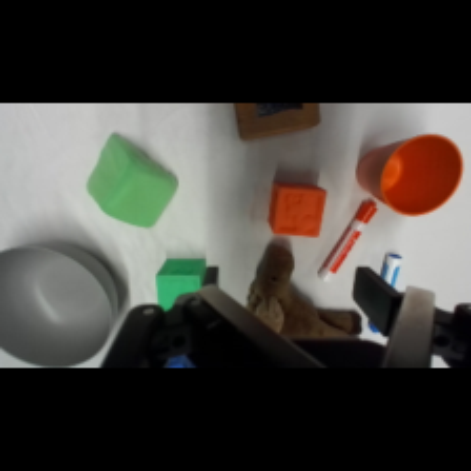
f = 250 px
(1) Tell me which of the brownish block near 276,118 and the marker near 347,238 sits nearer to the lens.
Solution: Weighing the brownish block near 276,118 against the marker near 347,238 for camera distance, the nearer is the brownish block.
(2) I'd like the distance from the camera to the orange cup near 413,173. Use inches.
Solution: The orange cup near 413,173 sits 12.2 in from the camera.
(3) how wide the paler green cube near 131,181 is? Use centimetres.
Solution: The physical width of the paler green cube near 131,181 comes out to 9.4 cm.
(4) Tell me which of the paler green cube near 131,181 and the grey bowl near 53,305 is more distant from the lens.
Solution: Ranking the paler green cube near 131,181 and the grey bowl near 53,305 by depth, the farther comes out as the grey bowl.
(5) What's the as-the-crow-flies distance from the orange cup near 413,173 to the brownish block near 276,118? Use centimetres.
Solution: The orange cup near 413,173 and the brownish block near 276,118 are 18.2 cm apart.
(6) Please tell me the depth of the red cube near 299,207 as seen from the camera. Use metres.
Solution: The red cube near 299,207 sits 0.293 m from the camera.
